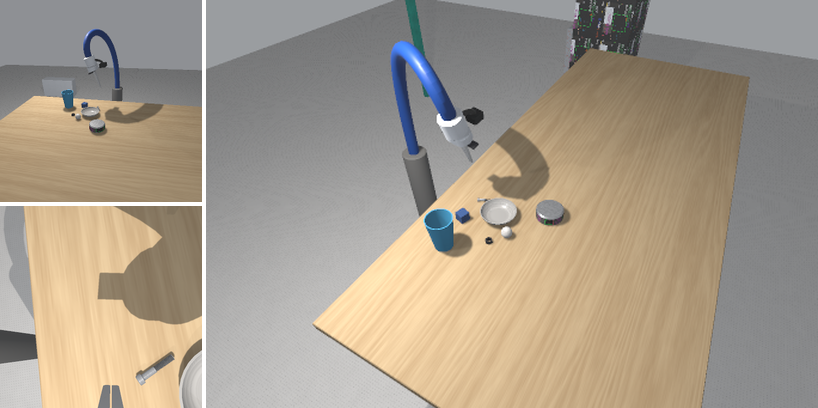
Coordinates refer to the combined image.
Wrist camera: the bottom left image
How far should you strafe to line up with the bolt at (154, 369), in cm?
right: 5.0
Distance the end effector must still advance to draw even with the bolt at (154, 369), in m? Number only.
0.118
